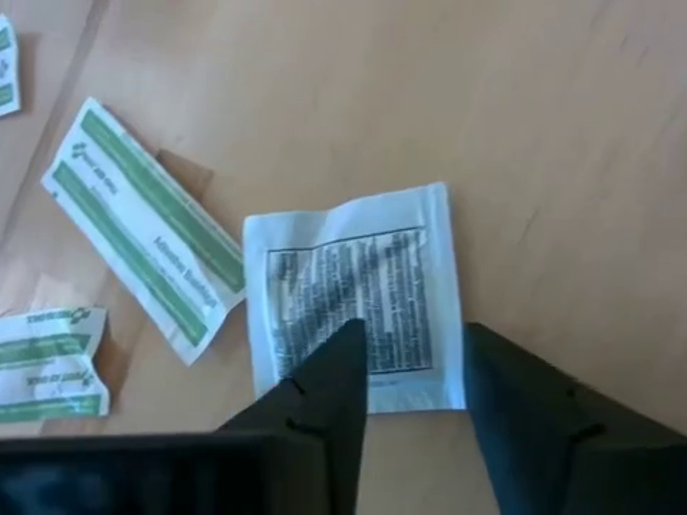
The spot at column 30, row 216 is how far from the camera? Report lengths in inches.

Roughly 5.1 in.

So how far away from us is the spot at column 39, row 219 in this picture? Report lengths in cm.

Roughly 12.8 cm.

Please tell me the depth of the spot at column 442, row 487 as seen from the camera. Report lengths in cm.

Roughly 8.5 cm.

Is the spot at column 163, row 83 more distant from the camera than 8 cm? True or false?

True.

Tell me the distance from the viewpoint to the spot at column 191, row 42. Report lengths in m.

Roughly 0.108 m.

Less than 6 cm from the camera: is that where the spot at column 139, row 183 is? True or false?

False.

